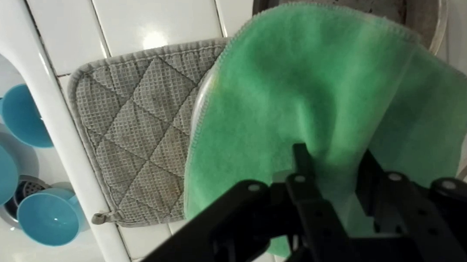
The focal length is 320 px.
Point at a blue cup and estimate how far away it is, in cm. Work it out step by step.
Pixel: (51, 218)
Opposite edges: (40, 191), (61, 245)
Size in the image = √((61 − 40)² + (245 − 191)²) = 58 px
Actual size ≈ 9.7 cm
Depth = focal length × actual size / size in the image = 320 × 9.7 / 58 = 53.5 cm
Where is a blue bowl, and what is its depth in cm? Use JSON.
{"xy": [6, 172], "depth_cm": 50.9}
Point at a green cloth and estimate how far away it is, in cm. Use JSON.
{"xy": [332, 83], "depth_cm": 14.5}
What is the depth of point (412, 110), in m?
0.156
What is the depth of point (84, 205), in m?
0.355
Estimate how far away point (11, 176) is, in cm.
50.8
